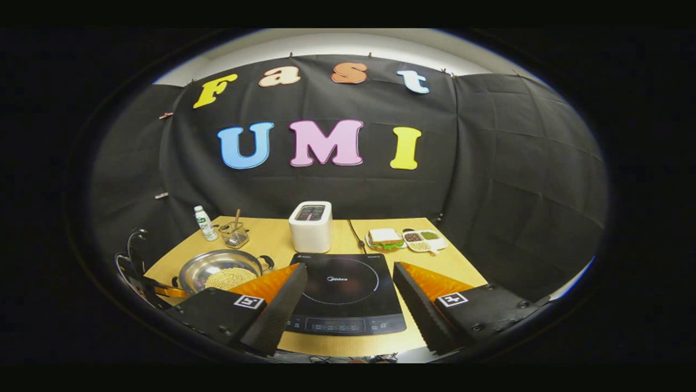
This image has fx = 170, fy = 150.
### How far back from the lens is the spot at (433, 287)?
Options: 0.19 m | 0.08 m | 0.05 m | 0.13 m
0.08 m

### What distance separates the spot at (406, 282) from the camera?
Options: 0.21 m | 0.10 m | 0.05 m | 0.43 m
0.10 m

### Of the spot at (290, 294) and the spot at (377, 133), which is a longer way from the camera?
Options: the spot at (290, 294) | the spot at (377, 133)
the spot at (377, 133)

### Calculate the distance from the spot at (282, 291) to the spot at (452, 255).
Options: 1.28 m | 0.59 m
0.59 m

### What is the depth separation between the spot at (282, 291) and the spot at (461, 279), the farther of the two?
Options: 0.25 m | 0.16 m | 0.10 m | 0.40 m
0.25 m

### What's the camera depth reading for the spot at (452, 255)?
Options: 0.46 m | 0.75 m
0.46 m

### How far is the spot at (433, 287) located from the spot at (290, 294)?
Options: 0.10 m | 0.05 m
0.10 m

